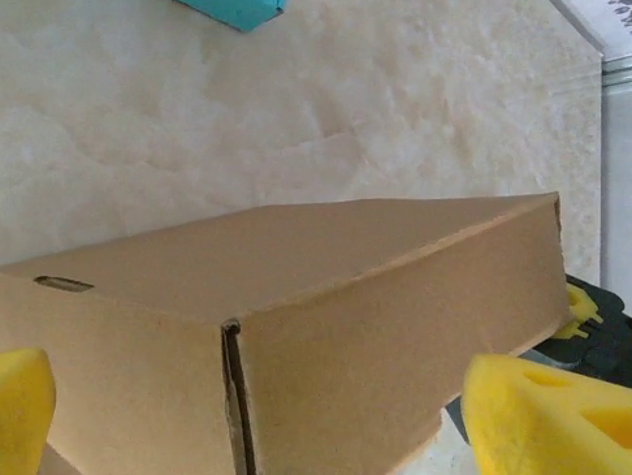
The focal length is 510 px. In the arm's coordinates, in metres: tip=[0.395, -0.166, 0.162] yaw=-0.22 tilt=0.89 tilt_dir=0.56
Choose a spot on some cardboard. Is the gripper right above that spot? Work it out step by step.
Cardboard: pixel (272, 352)
Where the gripper would land: (220, 366)
Gap right in the picture ≈ 0.010 m
Gap up in the picture ≈ 0.002 m
Picture right, in the arm's axes = (cos(yaw), sin(yaw)) = (cos(-0.22), sin(-0.22)) = (0.976, -0.218)
Picture up, in the arm's axes = (-sin(yaw), cos(yaw)) = (0.218, 0.976)
Move = gap right × picture right + gap up × picture up = 0.010 × (0.976, -0.218) + 0.002 × (0.218, 0.976) = (0.010, 0.000) m
Target = tip + move = (0.395, -0.166) + (0.010, 0.000) = (0.405, -0.166) m
Distance to move = √(0.010² + 0.000²) = 0.010 m
Lined up (within 0.02 m)? 0.010 < 0.02, so yes
